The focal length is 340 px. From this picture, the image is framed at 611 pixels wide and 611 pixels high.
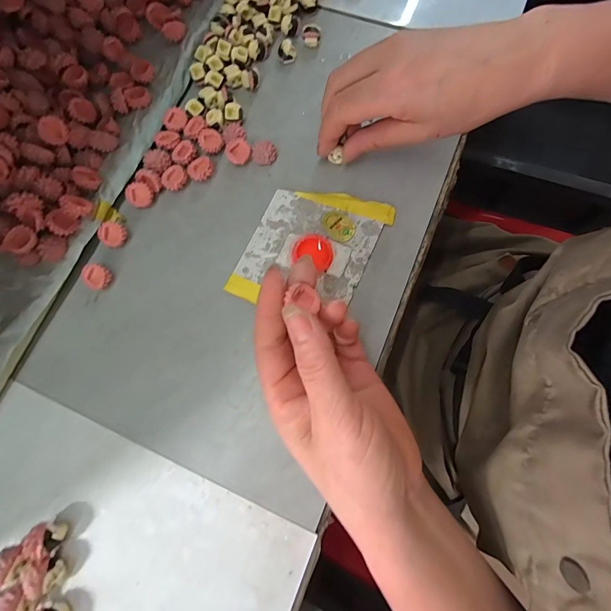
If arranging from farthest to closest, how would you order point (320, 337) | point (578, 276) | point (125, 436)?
point (125, 436) > point (578, 276) > point (320, 337)

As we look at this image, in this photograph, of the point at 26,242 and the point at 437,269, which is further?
the point at 437,269

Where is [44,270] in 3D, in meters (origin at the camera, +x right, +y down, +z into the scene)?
(-0.195, -0.027, 0.253)

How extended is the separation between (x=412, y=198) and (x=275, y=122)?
132mm

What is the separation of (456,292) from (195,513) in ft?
1.034

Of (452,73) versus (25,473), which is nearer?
(452,73)

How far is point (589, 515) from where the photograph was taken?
0.160 metres

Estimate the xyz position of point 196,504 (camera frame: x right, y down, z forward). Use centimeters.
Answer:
(-7.2, 13.1, 23.2)

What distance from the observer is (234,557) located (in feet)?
0.738

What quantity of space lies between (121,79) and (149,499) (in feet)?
1.071

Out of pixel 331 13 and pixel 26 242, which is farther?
pixel 331 13

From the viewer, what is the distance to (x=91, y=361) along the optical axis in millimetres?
257

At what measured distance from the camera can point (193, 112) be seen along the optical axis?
279 mm

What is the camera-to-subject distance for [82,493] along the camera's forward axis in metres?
0.237

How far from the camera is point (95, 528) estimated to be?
0.233 metres

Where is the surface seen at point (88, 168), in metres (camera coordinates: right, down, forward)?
(-0.170, -0.109, 0.262)

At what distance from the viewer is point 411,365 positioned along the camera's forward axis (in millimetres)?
380

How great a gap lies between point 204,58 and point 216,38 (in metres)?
0.021

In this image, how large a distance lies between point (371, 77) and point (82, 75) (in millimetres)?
237

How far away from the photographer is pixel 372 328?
0.816ft

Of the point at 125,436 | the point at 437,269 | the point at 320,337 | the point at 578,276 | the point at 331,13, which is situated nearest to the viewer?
the point at 320,337

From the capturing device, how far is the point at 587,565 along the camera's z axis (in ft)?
0.538

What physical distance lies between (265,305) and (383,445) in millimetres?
94
